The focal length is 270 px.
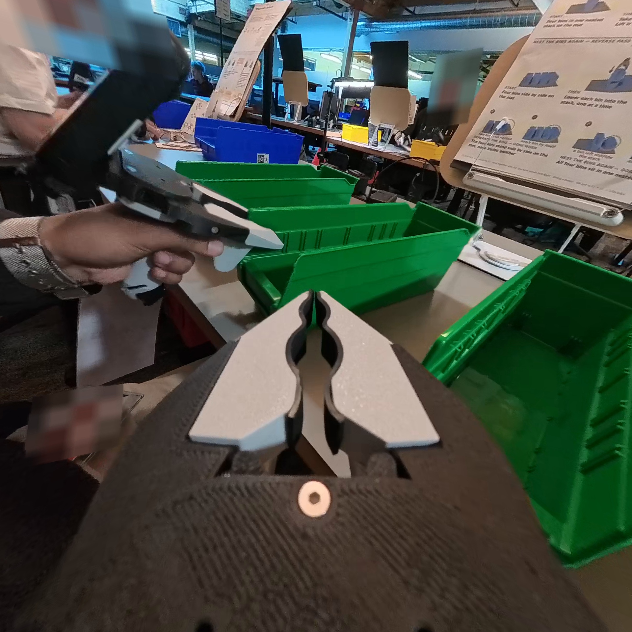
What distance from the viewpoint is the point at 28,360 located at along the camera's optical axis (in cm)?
101.2

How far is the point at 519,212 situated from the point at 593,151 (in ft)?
6.575

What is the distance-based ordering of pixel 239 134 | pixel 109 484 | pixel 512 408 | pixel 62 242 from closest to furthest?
pixel 109 484, pixel 62 242, pixel 512 408, pixel 239 134

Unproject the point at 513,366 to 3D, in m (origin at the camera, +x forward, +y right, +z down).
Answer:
(0.295, 0.219, 0.056)

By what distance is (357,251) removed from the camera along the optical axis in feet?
0.788

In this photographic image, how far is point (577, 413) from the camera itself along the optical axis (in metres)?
0.211

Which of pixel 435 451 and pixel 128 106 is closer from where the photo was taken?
pixel 435 451

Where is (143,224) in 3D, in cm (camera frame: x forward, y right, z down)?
(20.2, -13.2, -6.9)

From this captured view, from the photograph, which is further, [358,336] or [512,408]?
[512,408]

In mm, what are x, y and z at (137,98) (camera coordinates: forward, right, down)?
(160, -107, -131)

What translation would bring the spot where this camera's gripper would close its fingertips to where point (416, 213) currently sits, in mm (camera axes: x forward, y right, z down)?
(258, 155, -144)

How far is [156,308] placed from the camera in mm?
885

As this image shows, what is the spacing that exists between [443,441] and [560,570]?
1.00 inches

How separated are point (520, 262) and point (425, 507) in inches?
25.14

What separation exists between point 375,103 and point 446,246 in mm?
2176

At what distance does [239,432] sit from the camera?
65 millimetres

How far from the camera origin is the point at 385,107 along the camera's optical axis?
74.23 inches

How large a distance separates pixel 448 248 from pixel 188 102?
474.7 centimetres

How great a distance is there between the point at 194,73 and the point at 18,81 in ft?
17.466

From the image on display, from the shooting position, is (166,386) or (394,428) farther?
(166,386)

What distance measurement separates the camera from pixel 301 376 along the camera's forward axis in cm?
24.3

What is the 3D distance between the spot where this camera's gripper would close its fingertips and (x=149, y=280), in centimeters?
18.4

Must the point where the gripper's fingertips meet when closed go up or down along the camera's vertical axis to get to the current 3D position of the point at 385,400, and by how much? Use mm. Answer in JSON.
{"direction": "down", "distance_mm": 38}

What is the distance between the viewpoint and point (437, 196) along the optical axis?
8.242ft

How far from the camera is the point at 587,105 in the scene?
369 mm

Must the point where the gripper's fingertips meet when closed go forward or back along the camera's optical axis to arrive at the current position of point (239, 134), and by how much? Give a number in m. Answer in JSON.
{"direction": "forward", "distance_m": 0.601}

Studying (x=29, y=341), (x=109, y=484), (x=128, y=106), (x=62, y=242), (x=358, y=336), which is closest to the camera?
(x=109, y=484)
